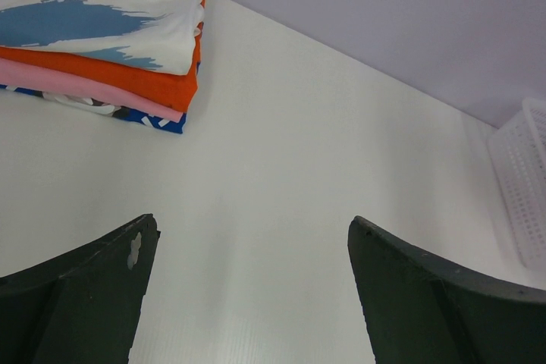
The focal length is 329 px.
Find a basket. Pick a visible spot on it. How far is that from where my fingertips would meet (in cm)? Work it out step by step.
Where the fingertips would meet: pixel (249, 224), depth ≈ 14.9 cm
Basket: pixel (536, 182), depth ≈ 58.1 cm
Ahead = object depth − fingertip depth = 58.1 − 14.9 = 43.2 cm
Right of the fingertips ≈ 51.5 cm
Down from the fingertips ≈ -1.9 cm
Straight-line distance = √(ahead² + right² + down²) = √(43.2² + 51.5² + (-1.9)²) = 67.2 cm
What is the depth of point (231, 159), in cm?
44.0
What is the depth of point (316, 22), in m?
0.575
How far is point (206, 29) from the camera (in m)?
0.509
